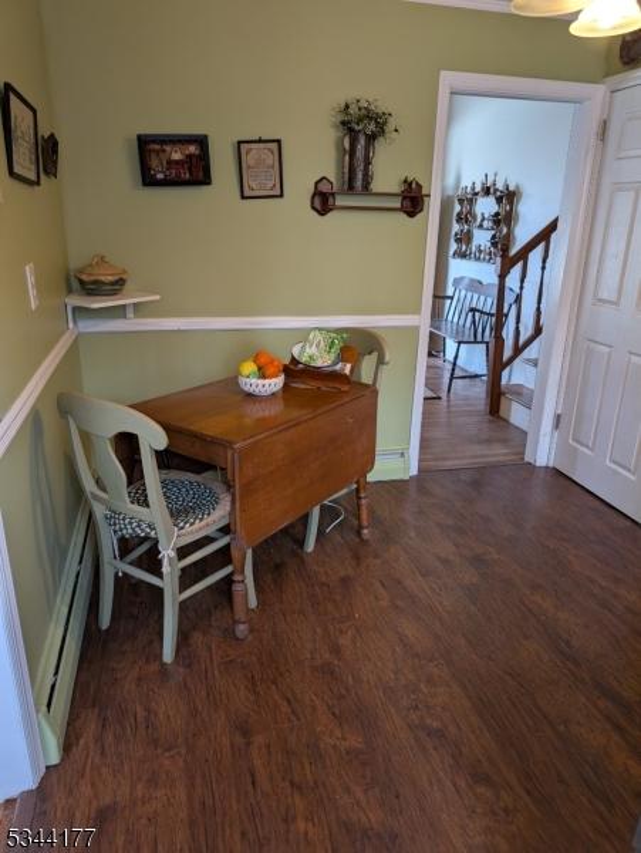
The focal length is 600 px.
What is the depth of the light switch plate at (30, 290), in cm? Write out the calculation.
Opposite edges: (28, 263), (34, 310)
Real size ≈ 14.6 cm
Apparent size = √((34 − 28)² + (310 − 263)²) = 47 px
Distance from the camera = focal length × real size / apparent size = 600 × 14.6 / 47 = 186.4 cm
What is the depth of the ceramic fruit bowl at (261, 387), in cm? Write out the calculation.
Opposite edges: (238, 385), (284, 383)
Real size ≈ 17.3 cm
Apparent size = √((284 − 238)² + (385 − 383)²) = 46 px
Distance from the camera = focal length × real size / apparent size = 600 × 17.3 / 46 = 225.7 cm
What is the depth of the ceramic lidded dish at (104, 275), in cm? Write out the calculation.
Opposite edges: (73, 275), (127, 275)
Real size ≈ 22.5 cm
Apparent size = 127 − 73 = 54 px
Distance from the camera = focal length × real size / apparent size = 600 × 22.5 / 54 = 250.0 cm
